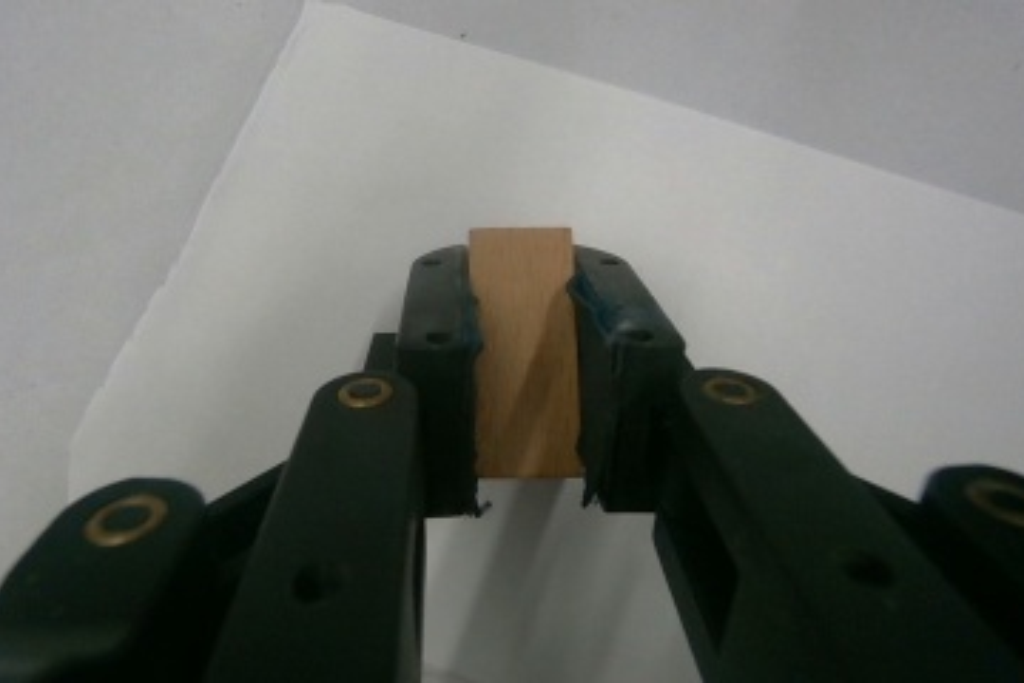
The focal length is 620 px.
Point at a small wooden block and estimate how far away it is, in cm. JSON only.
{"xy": [521, 260], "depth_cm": 9.5}
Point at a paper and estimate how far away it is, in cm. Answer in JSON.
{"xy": [849, 283], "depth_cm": 10.8}
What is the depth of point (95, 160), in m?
0.115
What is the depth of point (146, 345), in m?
0.109
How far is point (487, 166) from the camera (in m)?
0.112
